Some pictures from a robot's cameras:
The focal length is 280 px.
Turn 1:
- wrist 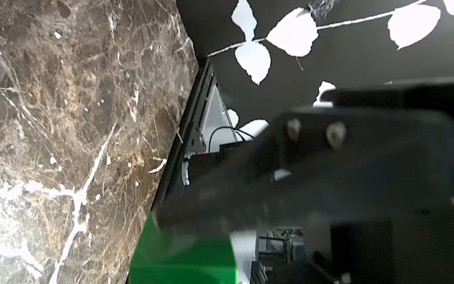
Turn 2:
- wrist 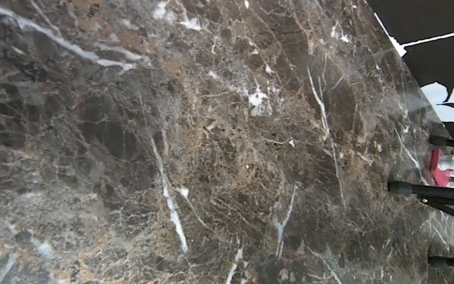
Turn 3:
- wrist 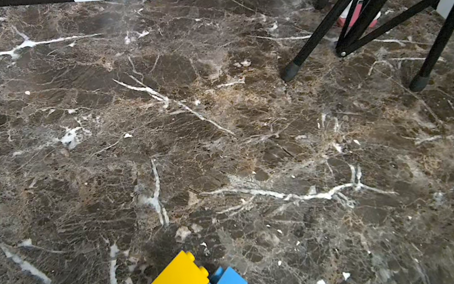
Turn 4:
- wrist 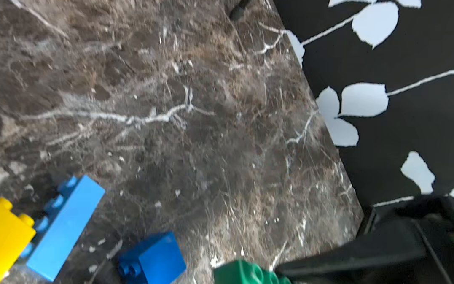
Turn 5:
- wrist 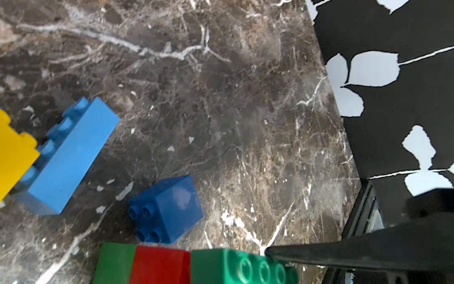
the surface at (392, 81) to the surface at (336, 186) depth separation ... 10 cm
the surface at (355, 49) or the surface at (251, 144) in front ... The surface at (251, 144)
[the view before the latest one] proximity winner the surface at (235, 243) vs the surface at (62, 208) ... The surface at (62, 208)
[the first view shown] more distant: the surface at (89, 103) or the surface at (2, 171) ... The surface at (89, 103)
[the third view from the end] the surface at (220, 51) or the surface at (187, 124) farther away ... The surface at (220, 51)
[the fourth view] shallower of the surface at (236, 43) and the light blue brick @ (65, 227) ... The light blue brick @ (65, 227)
